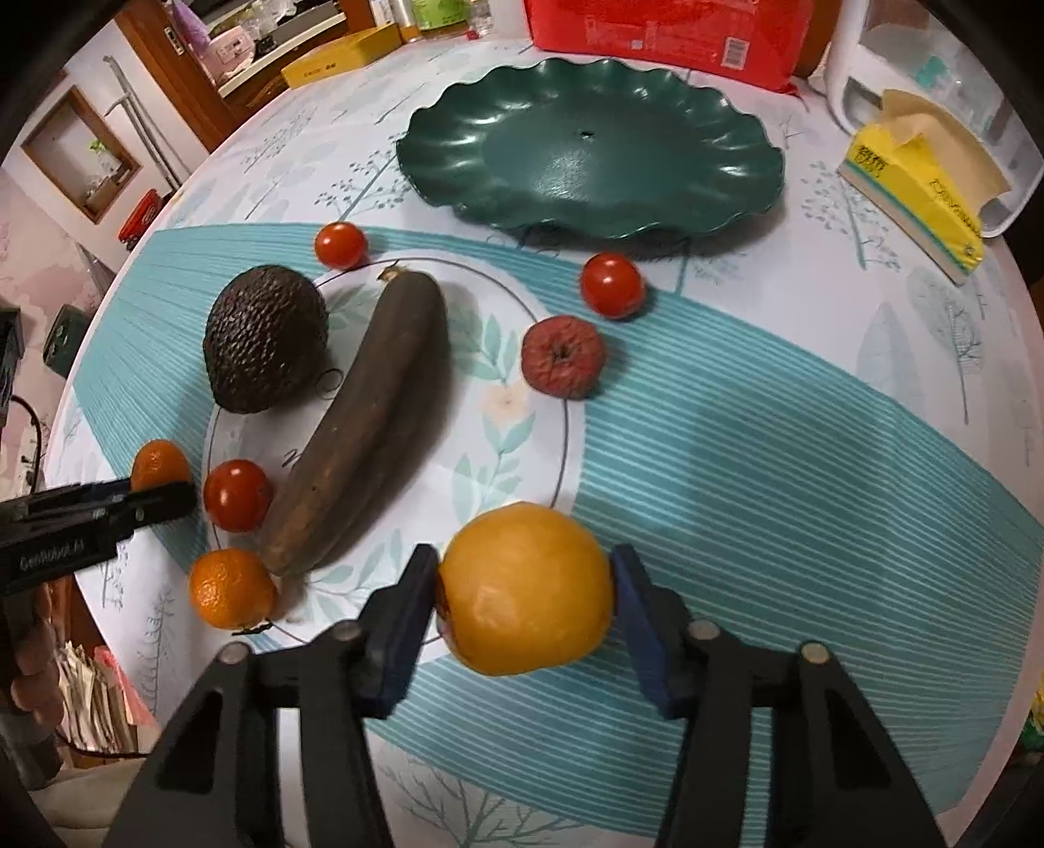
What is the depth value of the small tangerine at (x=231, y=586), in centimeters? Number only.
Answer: 11.8
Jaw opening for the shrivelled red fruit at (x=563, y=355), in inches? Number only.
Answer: 1.2
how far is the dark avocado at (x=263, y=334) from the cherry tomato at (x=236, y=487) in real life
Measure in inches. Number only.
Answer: 2.6
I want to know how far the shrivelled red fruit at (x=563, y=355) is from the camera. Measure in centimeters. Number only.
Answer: 13.3
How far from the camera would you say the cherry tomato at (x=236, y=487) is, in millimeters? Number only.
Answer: 137
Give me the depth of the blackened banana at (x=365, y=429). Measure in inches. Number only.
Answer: 5.1
